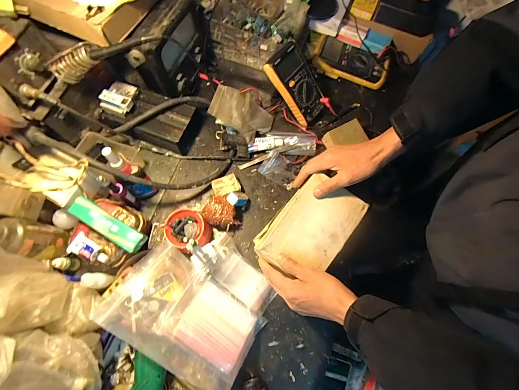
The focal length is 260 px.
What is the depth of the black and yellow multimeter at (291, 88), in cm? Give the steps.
Edges: (276, 51), (319, 114)
Physical size ≈ 16.9 cm
Size in the image = √((319 − 276)² + (114 − 51)²) = 76 px
Distance from the camera = focal length × physical size / size in the image = 260 × 16.9 / 76 = 57.8 cm
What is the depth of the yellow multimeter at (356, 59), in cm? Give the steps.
Edges: (314, 50), (387, 78)
Physical size ≈ 19.9 cm
Size in the image = √((387 − 314)² + (78 − 50)²) = 78 px
Distance from the camera = focal length × physical size / size in the image = 260 × 19.9 / 78 = 66.3 cm
